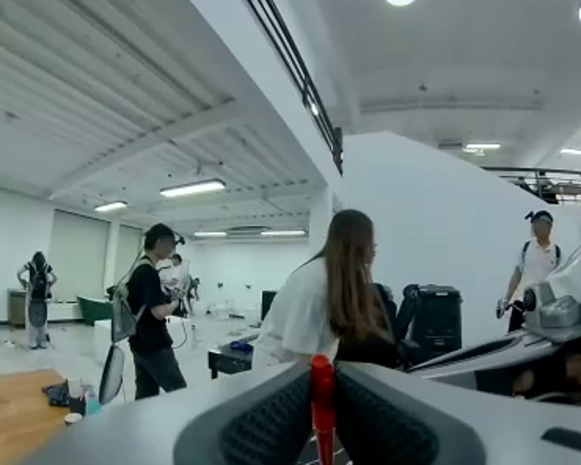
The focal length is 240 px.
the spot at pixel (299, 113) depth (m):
2.15
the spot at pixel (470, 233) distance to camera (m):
3.10
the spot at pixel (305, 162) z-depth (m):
2.52
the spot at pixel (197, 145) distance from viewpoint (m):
2.70
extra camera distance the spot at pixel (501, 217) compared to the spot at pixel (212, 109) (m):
0.91
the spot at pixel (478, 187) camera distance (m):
3.18
